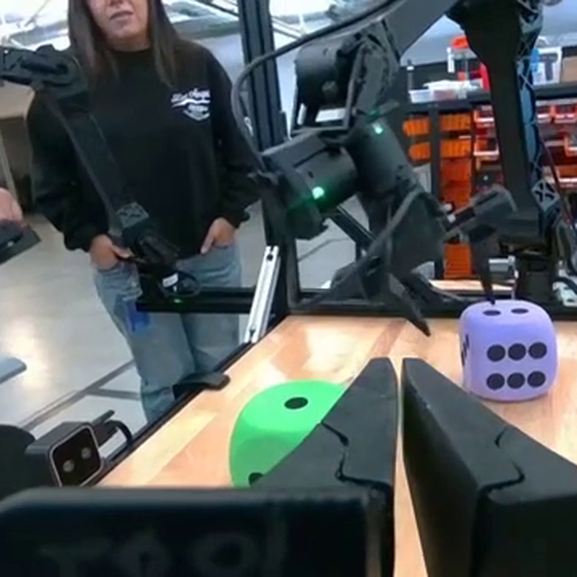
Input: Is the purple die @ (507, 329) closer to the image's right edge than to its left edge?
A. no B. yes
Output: B. yes
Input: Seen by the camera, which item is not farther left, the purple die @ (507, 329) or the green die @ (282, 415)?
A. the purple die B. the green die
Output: A. the purple die
